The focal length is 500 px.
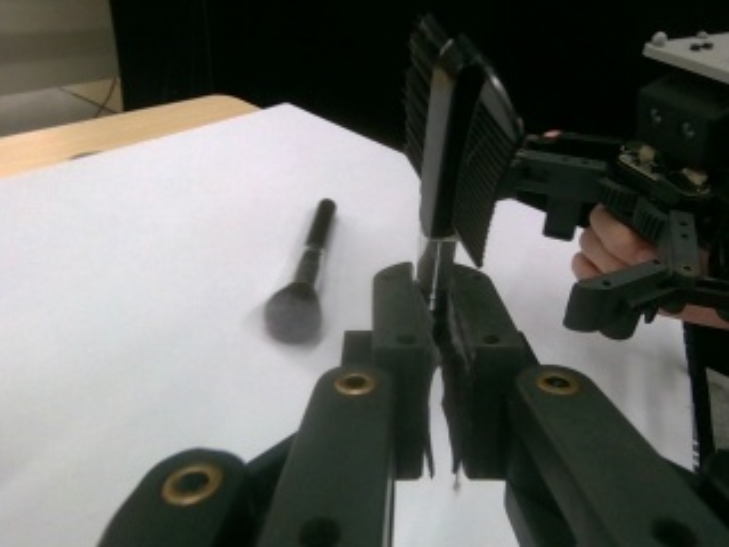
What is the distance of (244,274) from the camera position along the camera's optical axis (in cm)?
34.2

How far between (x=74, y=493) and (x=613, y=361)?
33.4cm

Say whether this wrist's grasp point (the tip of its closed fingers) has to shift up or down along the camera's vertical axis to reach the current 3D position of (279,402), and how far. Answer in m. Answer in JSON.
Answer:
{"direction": "down", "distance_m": 0.061}

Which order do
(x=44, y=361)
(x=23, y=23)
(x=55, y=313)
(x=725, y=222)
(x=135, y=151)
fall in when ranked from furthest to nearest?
(x=23, y=23), (x=135, y=151), (x=55, y=313), (x=44, y=361), (x=725, y=222)

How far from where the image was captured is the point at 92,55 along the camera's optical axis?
1.595 m

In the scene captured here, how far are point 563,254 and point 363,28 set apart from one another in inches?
31.47

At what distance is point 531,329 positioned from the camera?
359 mm

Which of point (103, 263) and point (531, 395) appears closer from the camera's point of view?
point (531, 395)

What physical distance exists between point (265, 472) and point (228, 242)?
319 millimetres

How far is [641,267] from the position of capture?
0.187 metres

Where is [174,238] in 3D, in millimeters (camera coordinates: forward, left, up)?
(357, 136, 25)

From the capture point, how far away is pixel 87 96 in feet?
5.627

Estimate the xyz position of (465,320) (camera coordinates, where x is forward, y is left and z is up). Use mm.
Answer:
(82, -17, -8)

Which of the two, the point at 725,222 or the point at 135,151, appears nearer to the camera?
the point at 725,222

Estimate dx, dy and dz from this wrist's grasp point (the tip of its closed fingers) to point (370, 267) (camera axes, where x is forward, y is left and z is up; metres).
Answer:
(0.268, 0.009, 0.012)

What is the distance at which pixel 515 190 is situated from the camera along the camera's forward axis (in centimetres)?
26.8

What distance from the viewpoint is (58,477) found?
210 mm

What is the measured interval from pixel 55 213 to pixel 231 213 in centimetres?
12.0

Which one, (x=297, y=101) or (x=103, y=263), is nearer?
(x=103, y=263)

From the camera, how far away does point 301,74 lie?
1.214 metres

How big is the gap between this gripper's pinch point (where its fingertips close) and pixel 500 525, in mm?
172

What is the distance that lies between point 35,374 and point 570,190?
0.935 ft

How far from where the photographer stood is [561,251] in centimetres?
46.5

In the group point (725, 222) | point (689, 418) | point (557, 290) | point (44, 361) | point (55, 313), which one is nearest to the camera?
point (725, 222)

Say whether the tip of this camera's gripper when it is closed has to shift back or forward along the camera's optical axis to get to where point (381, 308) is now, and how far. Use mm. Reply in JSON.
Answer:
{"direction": "back", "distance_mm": 25}

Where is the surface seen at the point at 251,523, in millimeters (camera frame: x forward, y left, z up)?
(59, 13, -30)

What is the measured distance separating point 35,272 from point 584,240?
1.047ft
